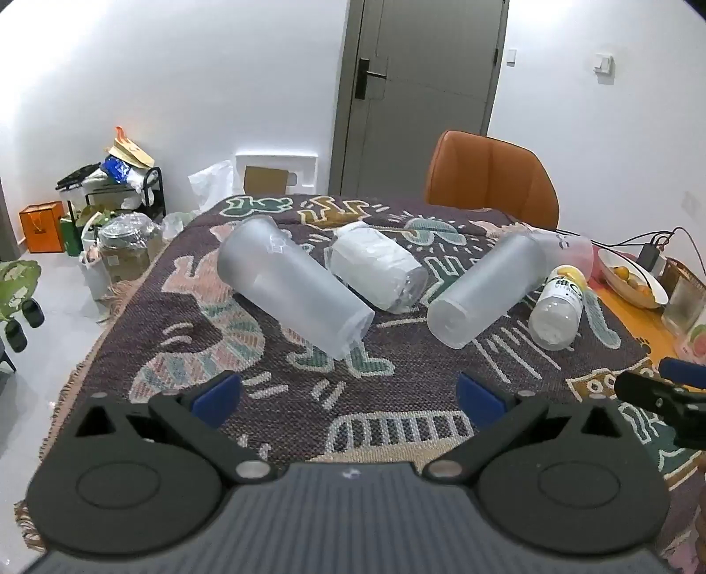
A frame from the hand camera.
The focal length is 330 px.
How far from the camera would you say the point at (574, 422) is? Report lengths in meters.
approximately 0.062 meters
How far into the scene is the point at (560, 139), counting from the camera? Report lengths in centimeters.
approximately 106.9 centimeters
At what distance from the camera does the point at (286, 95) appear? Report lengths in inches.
approximately 57.2 inches
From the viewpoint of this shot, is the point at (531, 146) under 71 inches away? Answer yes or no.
yes
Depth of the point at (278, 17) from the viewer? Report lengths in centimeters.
approximately 118.0 centimeters
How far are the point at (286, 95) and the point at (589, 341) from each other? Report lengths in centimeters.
approximately 168.6 centimeters
